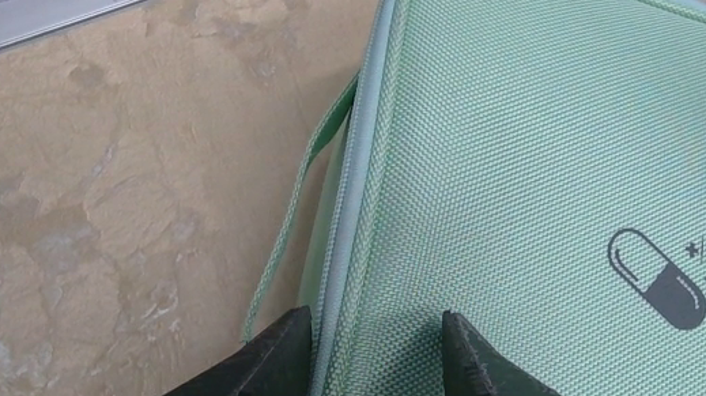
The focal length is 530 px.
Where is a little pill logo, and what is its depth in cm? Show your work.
Pixel: (638, 261)
Edges: (613, 235), (700, 323)
Size in pixels = √((700 - 613)² + (323 - 235)²) = 124 px
Real size ≈ 3.9 cm
Depth = focal length × real size / size in pixels = 530 × 3.9 / 124 = 16.7 cm
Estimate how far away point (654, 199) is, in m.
0.17
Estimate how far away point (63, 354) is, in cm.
19.7
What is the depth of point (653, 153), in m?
0.18
